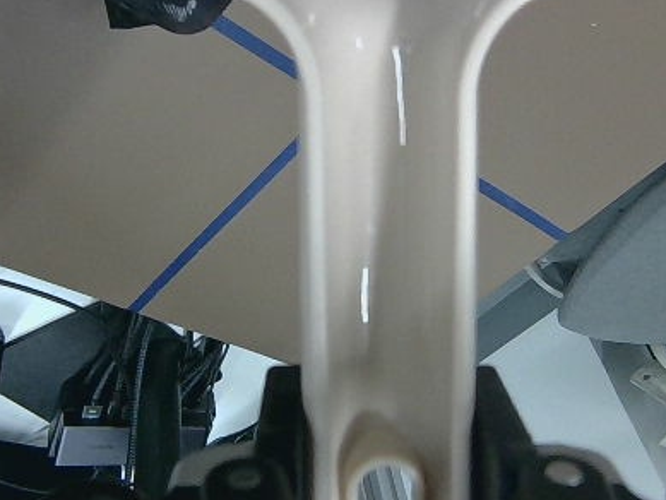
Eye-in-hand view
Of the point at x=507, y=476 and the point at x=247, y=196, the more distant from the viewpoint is the point at x=247, y=196.
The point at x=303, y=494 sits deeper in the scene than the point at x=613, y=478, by 2.1 cm.
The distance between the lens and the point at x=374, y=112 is 14.8 cm.
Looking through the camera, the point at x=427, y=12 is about 14.7 cm away.
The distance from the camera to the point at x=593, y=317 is 130.6 cm.
